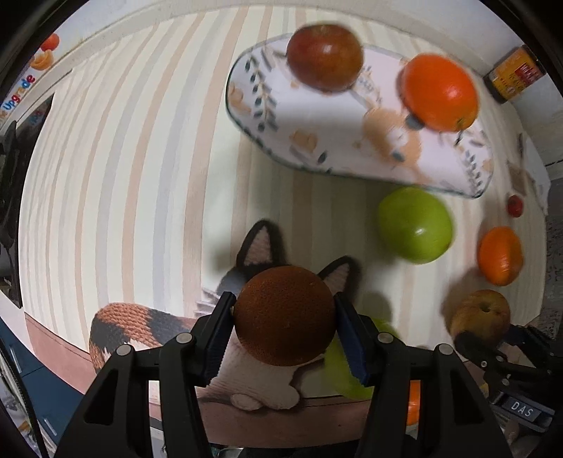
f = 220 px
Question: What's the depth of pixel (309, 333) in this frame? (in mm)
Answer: 88 millimetres.

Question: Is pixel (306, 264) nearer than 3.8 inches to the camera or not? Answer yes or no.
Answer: No.

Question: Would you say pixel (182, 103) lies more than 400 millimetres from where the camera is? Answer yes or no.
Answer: No.

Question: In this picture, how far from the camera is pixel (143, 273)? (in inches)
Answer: 5.9 inches.

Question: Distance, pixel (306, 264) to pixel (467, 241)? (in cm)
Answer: 17.7 centimetres.

